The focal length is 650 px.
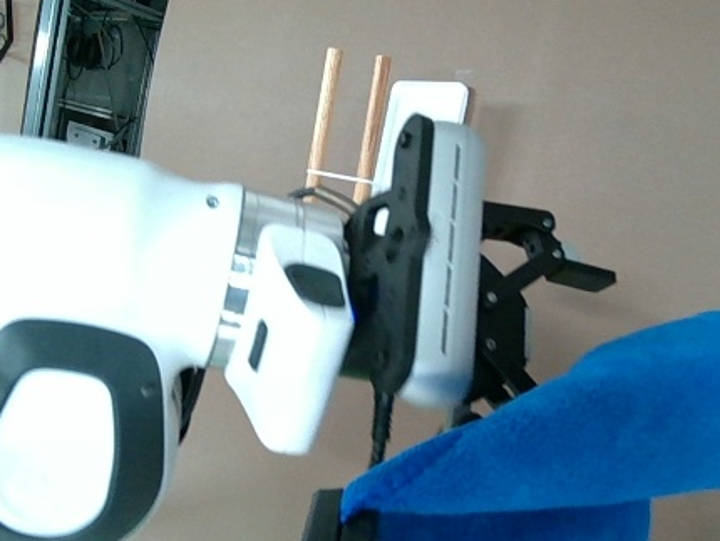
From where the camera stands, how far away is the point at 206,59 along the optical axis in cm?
105.0

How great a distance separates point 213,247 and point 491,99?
1.593 feet

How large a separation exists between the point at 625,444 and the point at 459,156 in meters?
0.116

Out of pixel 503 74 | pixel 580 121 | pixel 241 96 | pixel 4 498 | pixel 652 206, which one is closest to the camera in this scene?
pixel 4 498

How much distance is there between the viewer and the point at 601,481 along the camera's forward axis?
174mm

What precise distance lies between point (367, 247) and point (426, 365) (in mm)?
59

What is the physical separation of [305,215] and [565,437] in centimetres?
14.4

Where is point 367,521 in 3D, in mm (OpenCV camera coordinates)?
(2, 56, 142)

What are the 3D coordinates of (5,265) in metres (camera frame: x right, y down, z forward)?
(-0.124, -0.002, 0.232)

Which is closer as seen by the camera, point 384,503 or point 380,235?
point 384,503

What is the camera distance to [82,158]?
25.5cm

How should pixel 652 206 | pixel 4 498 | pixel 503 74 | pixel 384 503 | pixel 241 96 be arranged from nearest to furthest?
pixel 384 503
pixel 4 498
pixel 652 206
pixel 503 74
pixel 241 96

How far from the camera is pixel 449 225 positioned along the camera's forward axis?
0.232 m

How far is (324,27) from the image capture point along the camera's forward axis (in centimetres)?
85.6

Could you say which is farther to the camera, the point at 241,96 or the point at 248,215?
the point at 241,96

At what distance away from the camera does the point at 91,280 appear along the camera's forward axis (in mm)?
238

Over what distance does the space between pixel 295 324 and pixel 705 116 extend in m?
0.449

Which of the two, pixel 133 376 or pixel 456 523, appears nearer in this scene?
pixel 456 523

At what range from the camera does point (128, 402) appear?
9.24 inches

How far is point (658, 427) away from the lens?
18.3cm

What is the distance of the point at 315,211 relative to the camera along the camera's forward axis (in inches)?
10.97

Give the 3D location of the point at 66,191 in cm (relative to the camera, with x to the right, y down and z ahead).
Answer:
(-10.7, -2.8, 24.1)

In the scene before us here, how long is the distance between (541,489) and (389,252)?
10.4cm
